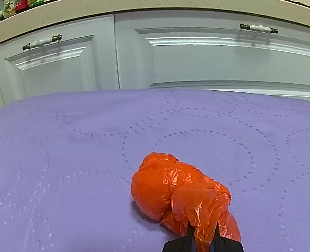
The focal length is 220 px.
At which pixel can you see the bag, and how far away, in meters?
(179,196), 0.123 meters

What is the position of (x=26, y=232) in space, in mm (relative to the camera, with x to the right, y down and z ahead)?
(-116, 81, 153)

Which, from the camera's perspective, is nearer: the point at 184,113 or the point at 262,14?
the point at 184,113

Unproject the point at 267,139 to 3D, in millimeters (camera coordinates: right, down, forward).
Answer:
(127, 13, 231)

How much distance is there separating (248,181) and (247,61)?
1.755 ft

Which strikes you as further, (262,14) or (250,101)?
(262,14)

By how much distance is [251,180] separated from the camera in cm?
18.1

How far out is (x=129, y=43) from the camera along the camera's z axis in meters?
0.58

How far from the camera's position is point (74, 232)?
0.15 meters

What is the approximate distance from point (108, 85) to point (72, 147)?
417mm

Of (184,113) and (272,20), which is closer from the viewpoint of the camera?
(184,113)

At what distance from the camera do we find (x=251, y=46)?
59.2 cm

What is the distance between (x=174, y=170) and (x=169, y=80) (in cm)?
52.7

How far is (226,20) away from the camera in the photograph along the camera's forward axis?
1.791 feet

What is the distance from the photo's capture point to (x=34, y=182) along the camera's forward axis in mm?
201

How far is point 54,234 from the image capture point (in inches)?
5.97

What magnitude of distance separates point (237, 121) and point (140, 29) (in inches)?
16.21

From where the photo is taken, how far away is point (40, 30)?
1.682 feet
